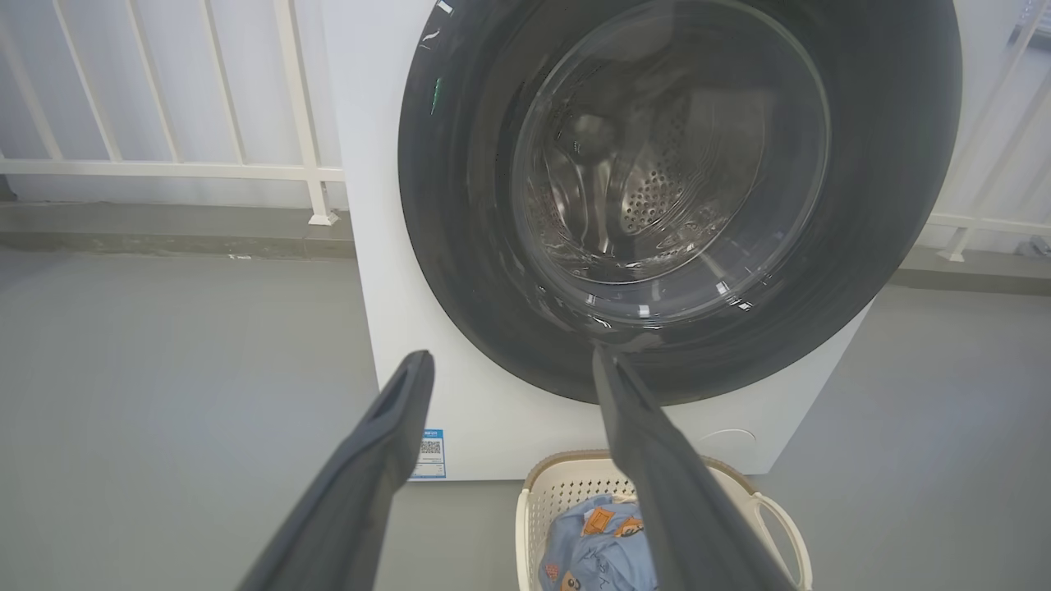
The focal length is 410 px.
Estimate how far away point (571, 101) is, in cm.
35.9
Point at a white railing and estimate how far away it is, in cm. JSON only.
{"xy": [164, 168], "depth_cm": 98.8}
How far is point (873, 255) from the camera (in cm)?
38.1
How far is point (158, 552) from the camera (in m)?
0.469
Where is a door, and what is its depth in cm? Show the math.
Location: (461, 272)
Edge pixels: (401, 202), (934, 202)
Size in the image = 934 - 401 = 533 px
Real size ≈ 46.6 cm
Distance from the camera = focal length · real size / size in the image = 410 · 46.6 / 533 = 35.8 cm
